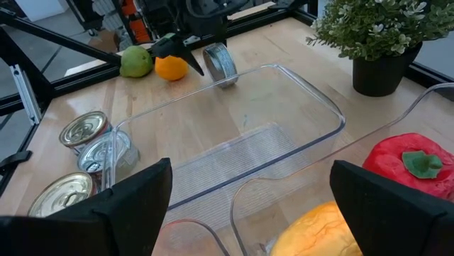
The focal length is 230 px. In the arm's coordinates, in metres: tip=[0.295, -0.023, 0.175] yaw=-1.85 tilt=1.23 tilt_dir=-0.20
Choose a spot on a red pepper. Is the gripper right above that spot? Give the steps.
Red pepper: at (421, 170)
Where the gripper would land: below the image
Error right in the image ≈ 0.132 m
Error up in the image ≈ 0.051 m
Image right, in the arm's axes = (cos(yaw), sin(yaw)) = (cos(-1.85), sin(-1.85)) = (-0.276, -0.961)
Image up, in the arm's axes = (-sin(yaw), cos(yaw)) = (0.961, -0.276)
Move = error right × image right + error up × image up = 0.132 × (-0.276, -0.961) + 0.051 × (0.961, -0.276) = (0.013, -0.141) m
Goal = tip + move = (0.295, -0.023) + (0.013, -0.141) = (0.308, -0.164) m
Length of the move = √(0.013² + (-0.141)²) = 0.142 m
Lined up (within 0.02 m)? 0.142 ≥ 0.02, so no
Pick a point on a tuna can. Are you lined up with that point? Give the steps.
Tuna can: at (90, 125)
Where the gripper would land: below the image
Error right in the image ≈ -0.290 m
Error up in the image ≈ 0.245 m
Image right, in the arm's axes = (cos(yaw), sin(yaw)) = (cos(-1.85), sin(-1.85)) = (-0.276, -0.961)
Image up, in the arm's axes = (-sin(yaw), cos(yaw)) = (0.961, -0.276)
Move = error right × image right + error up × image up = -0.290 × (-0.276, -0.961) + 0.245 × (0.961, -0.276) = (0.315, 0.211) m
Goal = tip + move = (0.295, -0.023) + (0.315, 0.211) = (0.610, 0.188) m
Length of the move = √(0.315² + 0.211²) = 0.379 m
Lined up (within 0.02 m)? 0.379 ≥ 0.02, so no
